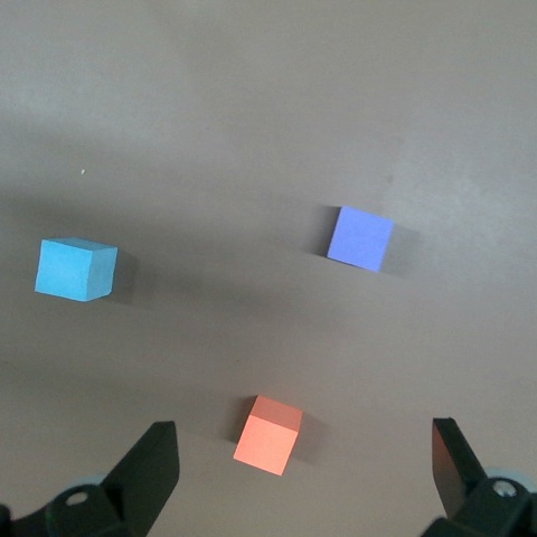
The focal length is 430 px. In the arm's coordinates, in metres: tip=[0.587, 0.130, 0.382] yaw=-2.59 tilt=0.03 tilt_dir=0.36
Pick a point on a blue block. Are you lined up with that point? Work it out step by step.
Blue block: pixel (76, 267)
Where the gripper would land: (332, 284)
Error right in the picture ≈ -0.286 m
Error up in the picture ≈ 0.031 m
Picture right, in the arm's axes = (cos(yaw), sin(yaw)) = (cos(-2.59), sin(-2.59)) = (-0.852, -0.524)
Picture up, in the arm's axes = (-sin(yaw), cos(yaw)) = (0.524, -0.852)
Move = error right * picture right + error up * picture up = -0.286 * (-0.852, -0.524) + 0.031 * (0.524, -0.852) = (0.260, 0.123) m
Target = tip + move = (0.587, 0.130) + (0.260, 0.123) = (0.847, 0.253) m
Distance to move = sqrt(0.260^2 + 0.123^2) = 0.288 m
Lined up (within 0.02 m)? 0.288 >= 0.02, so no
